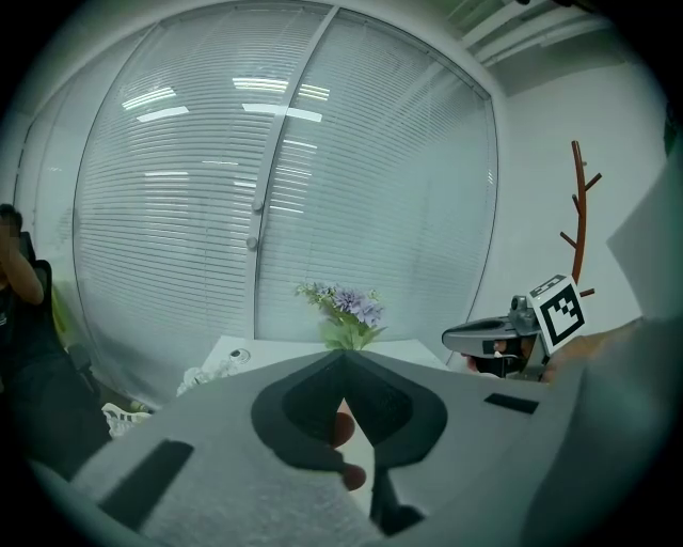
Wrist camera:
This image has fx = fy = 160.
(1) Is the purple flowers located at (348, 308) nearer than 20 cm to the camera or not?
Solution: No.
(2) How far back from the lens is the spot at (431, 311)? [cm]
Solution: Roughly 69.5 cm.
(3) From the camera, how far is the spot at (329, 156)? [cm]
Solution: Roughly 44.0 cm.
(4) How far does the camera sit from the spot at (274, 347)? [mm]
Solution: Roughly 490 mm.
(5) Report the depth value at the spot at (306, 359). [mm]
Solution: Roughly 87 mm.
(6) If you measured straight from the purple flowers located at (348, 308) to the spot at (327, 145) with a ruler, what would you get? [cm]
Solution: Roughly 48.8 cm.
